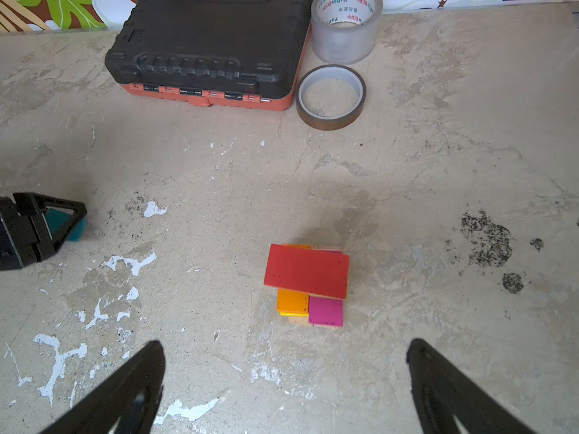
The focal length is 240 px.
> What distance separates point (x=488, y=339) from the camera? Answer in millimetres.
232 millimetres
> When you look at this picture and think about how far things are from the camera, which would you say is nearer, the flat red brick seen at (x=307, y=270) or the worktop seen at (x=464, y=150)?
the flat red brick
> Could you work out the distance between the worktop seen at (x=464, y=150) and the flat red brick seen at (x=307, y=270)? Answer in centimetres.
25.0 centimetres
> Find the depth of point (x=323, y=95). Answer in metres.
0.341 metres
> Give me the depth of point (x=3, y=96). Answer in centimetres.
41.4 centimetres
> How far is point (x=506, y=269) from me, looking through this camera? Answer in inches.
9.8 inches
